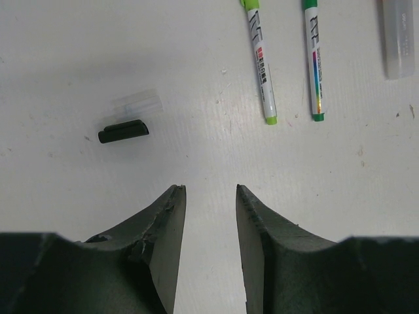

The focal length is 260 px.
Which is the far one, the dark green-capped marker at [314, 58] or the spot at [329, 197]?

The spot at [329, 197]

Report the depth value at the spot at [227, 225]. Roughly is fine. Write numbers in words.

Twenty-six centimetres

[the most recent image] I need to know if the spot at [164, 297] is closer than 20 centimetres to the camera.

Yep

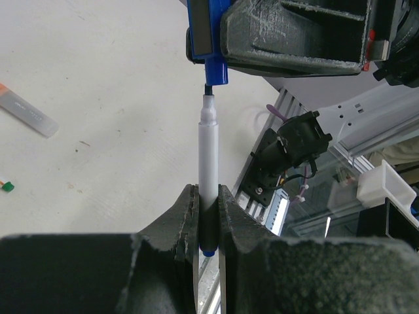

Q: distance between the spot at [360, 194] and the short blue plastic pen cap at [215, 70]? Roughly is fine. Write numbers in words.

Seventy-one centimetres

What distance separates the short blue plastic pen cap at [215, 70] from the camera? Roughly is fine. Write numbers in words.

Ten centimetres

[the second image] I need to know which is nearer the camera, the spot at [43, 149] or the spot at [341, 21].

The spot at [341, 21]

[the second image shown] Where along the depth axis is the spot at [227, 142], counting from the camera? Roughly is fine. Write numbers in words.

Fifty-two centimetres

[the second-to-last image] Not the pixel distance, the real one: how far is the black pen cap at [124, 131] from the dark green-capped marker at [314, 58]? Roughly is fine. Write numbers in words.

Eighteen centimetres

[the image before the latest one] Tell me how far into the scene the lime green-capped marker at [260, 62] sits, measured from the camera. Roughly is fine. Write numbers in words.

Twenty-three centimetres

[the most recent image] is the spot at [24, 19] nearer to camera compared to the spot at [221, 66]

Nope

